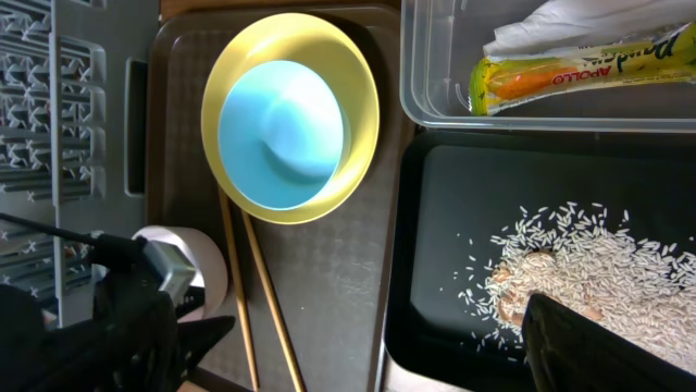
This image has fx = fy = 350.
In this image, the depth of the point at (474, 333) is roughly 11.4 inches.
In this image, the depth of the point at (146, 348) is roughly 3.3 inches.
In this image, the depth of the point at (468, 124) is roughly 7.2 inches.
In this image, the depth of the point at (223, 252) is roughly 15.1 inches.
